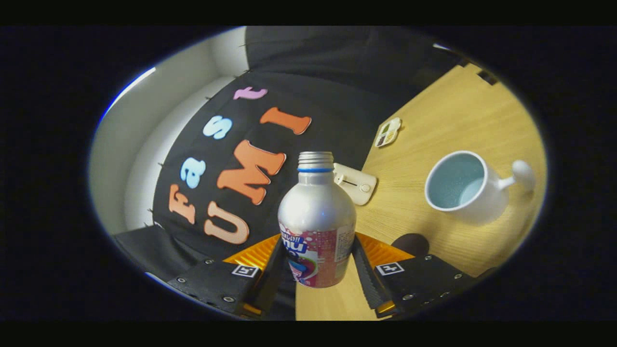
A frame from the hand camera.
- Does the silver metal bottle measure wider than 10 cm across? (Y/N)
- N.
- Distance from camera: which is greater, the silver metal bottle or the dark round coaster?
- The dark round coaster.
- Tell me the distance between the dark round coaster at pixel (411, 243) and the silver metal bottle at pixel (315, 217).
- 22.1 cm.
